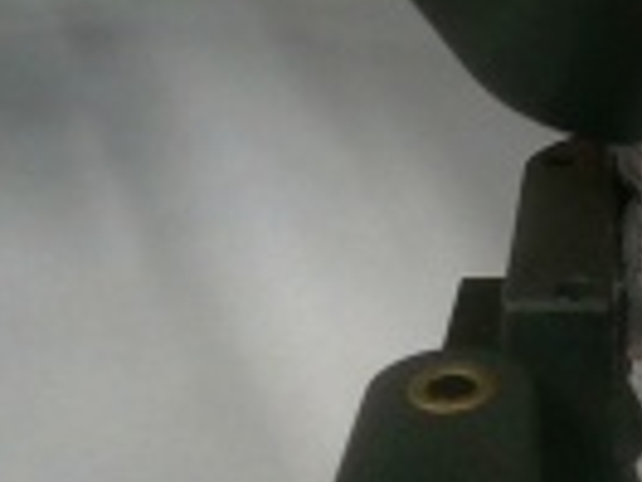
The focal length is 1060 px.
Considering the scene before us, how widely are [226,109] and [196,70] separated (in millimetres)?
17

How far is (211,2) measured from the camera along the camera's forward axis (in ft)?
1.01

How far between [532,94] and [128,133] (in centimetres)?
22.3

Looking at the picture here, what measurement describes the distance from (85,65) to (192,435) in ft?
0.38

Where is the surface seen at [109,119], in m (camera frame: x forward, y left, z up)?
(0.290, 0.051, 0.032)

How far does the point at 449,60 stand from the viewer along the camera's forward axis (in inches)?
10.95

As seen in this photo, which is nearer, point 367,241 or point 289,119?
point 367,241

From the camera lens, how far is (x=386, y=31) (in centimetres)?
28.9

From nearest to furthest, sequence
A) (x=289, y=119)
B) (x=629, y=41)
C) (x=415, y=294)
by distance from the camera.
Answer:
(x=629, y=41), (x=415, y=294), (x=289, y=119)

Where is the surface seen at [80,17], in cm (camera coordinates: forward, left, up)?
(31.5, 6.4, 6.3)

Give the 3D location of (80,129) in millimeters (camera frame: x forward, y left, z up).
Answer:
(290, 58, 29)

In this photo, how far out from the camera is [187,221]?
0.27 m

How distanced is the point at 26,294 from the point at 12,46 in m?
0.08

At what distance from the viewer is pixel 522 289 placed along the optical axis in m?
0.07

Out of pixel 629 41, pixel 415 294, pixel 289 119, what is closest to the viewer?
pixel 629 41

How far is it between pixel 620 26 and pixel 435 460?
0.097ft

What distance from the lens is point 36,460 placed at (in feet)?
0.78

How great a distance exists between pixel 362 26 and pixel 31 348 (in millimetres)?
114

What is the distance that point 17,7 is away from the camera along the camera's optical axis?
1.056ft

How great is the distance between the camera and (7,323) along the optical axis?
0.850 ft

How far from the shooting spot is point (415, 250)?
246 millimetres

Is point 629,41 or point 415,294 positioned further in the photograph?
point 415,294
